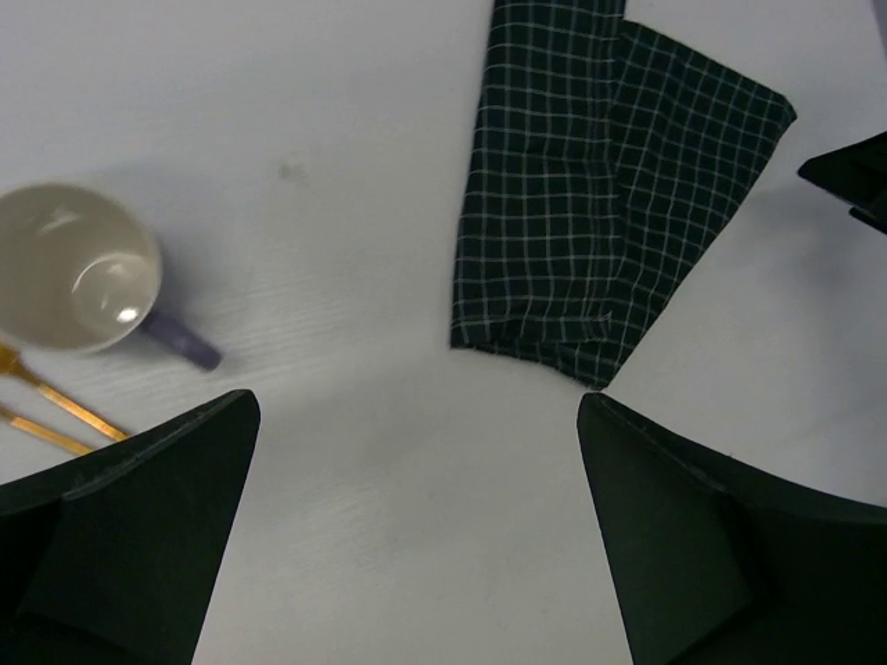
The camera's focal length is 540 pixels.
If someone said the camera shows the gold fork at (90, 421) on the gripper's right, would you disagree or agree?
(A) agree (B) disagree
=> (B)
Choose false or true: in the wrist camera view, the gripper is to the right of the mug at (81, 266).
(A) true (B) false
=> (A)
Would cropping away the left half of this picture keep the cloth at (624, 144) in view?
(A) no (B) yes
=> (B)
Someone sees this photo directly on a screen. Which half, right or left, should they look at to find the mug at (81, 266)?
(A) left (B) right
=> (A)
